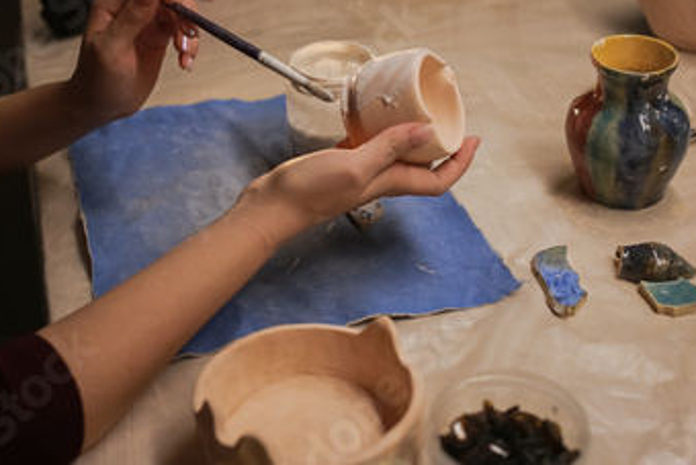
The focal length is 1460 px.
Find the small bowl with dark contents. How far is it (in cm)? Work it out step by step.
Location: (506, 423)
Opposite edges: (428, 423), (588, 423)
Size in the image = 588 - 428 = 160 px
Actual size ≈ 9.4 cm
Depth = focal length * actual size / size in the image = 1460 * 9.4 / 160 = 85.8 cm
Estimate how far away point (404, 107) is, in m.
0.954
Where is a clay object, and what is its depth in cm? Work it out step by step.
Location: (629, 123)
Opposite edges: (621, 207), (637, 35)
Size in the image = sqrt((637 - 621)^2 + (207 - 35)^2) = 173 px
Actual size ≈ 12.1 cm
Depth = focal length * actual size / size in the image = 1460 * 12.1 / 173 = 102.1 cm
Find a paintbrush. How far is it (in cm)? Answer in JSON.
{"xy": [218, 31], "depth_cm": 101.8}
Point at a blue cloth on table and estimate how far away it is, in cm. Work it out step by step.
Location: (314, 269)
Opposite edges: (72, 158), (514, 289)
Size in the image = sqrt((514 - 72)^2 + (289 - 158)^2) = 461 px
Actual size ≈ 32.7 cm
Depth = focal length * actual size / size in the image = 1460 * 32.7 / 461 = 103.6 cm
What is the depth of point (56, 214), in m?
1.070
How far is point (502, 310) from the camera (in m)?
0.965
